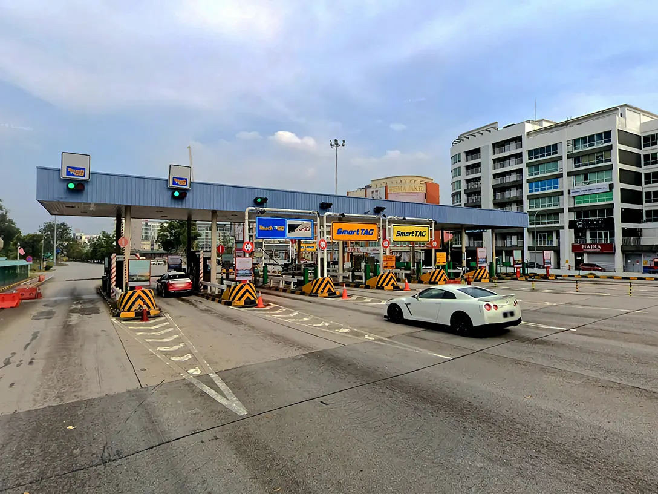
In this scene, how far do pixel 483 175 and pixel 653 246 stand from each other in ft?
92.8

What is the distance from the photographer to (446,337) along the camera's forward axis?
9773 mm

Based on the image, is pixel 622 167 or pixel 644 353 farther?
pixel 622 167

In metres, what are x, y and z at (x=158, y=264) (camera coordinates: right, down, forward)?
(-33.16, 3.34, 74.19)

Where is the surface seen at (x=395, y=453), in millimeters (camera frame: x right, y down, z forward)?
(701, 2186, 4047)

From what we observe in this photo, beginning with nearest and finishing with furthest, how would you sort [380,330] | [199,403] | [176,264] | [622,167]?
[199,403] < [380,330] < [176,264] < [622,167]

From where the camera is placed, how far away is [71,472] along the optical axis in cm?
383

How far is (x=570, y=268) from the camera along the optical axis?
58.0 m

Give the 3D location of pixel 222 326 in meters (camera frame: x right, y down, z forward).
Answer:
(-3.34, 2.49, 12.04)

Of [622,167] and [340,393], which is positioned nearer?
[340,393]

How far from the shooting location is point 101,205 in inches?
728

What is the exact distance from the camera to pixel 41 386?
6.49 metres

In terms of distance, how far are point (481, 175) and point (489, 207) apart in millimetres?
6996

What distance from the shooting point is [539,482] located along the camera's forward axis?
3506 mm

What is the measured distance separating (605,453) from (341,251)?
26.6 meters

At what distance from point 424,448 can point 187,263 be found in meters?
25.2

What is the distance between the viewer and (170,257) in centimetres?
4656

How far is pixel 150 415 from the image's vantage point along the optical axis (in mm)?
5195

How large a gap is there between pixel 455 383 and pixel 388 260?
2642 centimetres

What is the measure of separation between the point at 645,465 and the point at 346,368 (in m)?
4.41

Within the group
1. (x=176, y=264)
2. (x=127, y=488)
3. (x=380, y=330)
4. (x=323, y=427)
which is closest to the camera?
(x=127, y=488)

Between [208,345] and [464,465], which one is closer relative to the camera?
[464,465]

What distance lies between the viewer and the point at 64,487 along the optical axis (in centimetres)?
357
